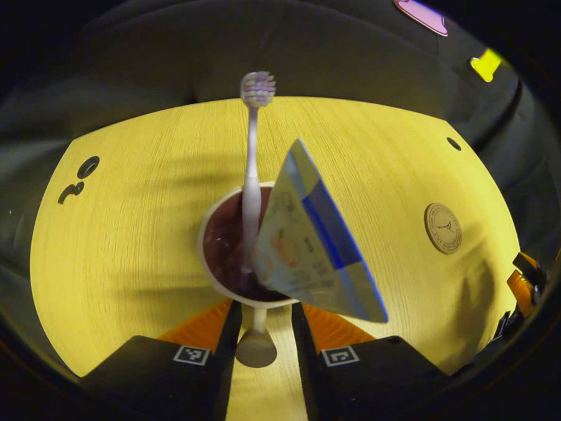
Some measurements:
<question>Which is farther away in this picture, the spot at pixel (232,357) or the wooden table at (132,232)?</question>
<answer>wooden table at (132,232)</answer>
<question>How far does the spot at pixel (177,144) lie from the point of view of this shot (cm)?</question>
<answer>24.5</answer>
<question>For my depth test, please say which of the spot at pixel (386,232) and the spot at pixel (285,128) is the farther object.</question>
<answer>spot at pixel (285,128)</answer>
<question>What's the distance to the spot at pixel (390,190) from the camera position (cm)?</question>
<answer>25.0</answer>
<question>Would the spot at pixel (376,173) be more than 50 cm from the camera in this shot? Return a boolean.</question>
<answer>false</answer>
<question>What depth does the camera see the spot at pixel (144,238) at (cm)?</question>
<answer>17.7</answer>
